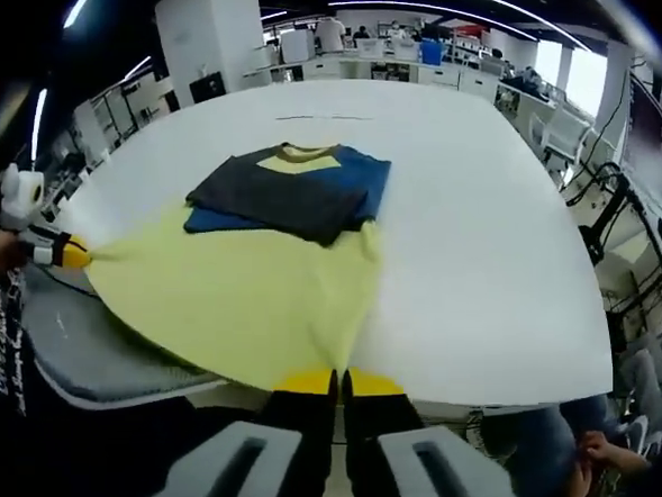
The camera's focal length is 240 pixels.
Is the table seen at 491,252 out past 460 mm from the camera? no
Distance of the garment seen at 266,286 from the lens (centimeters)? 22.3
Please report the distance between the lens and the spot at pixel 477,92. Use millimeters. 1590
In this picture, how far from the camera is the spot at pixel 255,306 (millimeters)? 208
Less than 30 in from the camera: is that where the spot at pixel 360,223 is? yes
